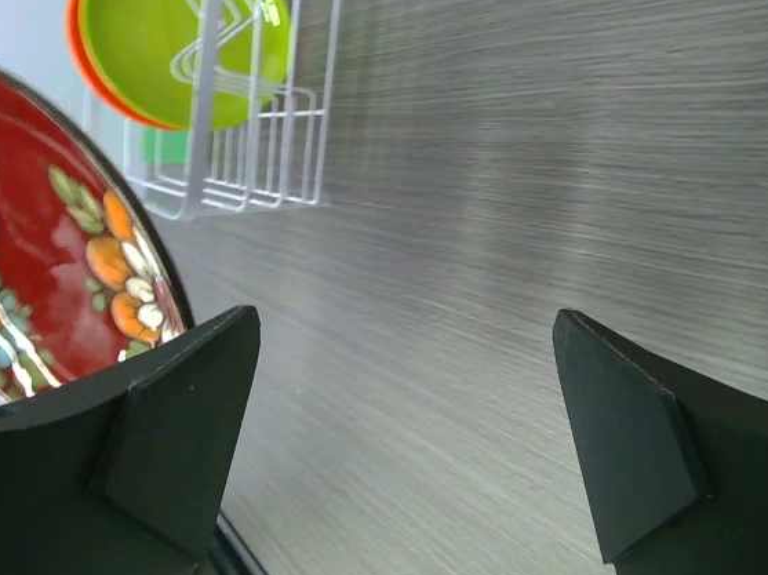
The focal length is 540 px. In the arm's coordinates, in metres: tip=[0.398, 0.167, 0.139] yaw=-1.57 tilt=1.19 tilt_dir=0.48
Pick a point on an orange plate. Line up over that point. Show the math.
Orange plate: at (72, 11)
Going straight down, the gripper lands at: (620, 313)
Offset right in the image ≈ -0.333 m
Offset up in the image ≈ 0.213 m
Image right, in the arm's axes = (cos(yaw), sin(yaw)) = (cos(-1.57), sin(-1.57)) = (0.001, -1.000)
Image up, in the arm's axes = (-sin(yaw), cos(yaw)) = (1.000, 0.001)
Move = offset right × image right + offset up × image up = -0.333 × (0.001, -1.000) + 0.213 × (1.000, 0.001) = (0.213, 0.333) m
Target = tip + move = (0.398, 0.167) + (0.213, 0.333) = (0.611, 0.500) m
Distance to move = √(0.213² + 0.333²) = 0.395 m
Lined up to begin with (within 0.02 m)? 0.395 ≥ 0.02, so no
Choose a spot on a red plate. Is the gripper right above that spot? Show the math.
Red plate: at (54, 239)
Going straight down, the gripper lands at: (620, 313)
Offset right in the image ≈ -0.097 m
Offset up in the image ≈ 0.023 m
Image right, in the arm's axes = (cos(yaw), sin(yaw)) = (cos(-1.57), sin(-1.57)) = (0.001, -1.000)
Image up, in the arm's axes = (-sin(yaw), cos(yaw)) = (1.000, 0.001)
Move = offset right × image right + offset up × image up = -0.097 × (0.001, -1.000) + 0.023 × (1.000, 0.001) = (0.023, 0.097) m
Target = tip + move = (0.398, 0.167) + (0.023, 0.097) = (0.421, 0.264) m
Distance to move = √(0.023² + 0.097²) = 0.100 m
Lined up (within 0.02 m)? 0.100 ≥ 0.02, so no
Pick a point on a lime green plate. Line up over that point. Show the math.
Lime green plate: at (178, 18)
Going straight down, the gripper lands at: (620, 313)
Offset right in the image ≈ -0.298 m
Offset up in the image ≈ 0.216 m
Image right, in the arm's axes = (cos(yaw), sin(yaw)) = (cos(-1.57), sin(-1.57)) = (0.001, -1.000)
Image up, in the arm's axes = (-sin(yaw), cos(yaw)) = (1.000, 0.001)
Move = offset right × image right + offset up × image up = -0.298 × (0.001, -1.000) + 0.216 × (1.000, 0.001) = (0.216, 0.298) m
Target = tip + move = (0.398, 0.167) + (0.216, 0.298) = (0.614, 0.465) m
Distance to move = √(0.216² + 0.298²) = 0.368 m
Lined up to begin with (within 0.02 m)? 0.368 ≥ 0.02, so no
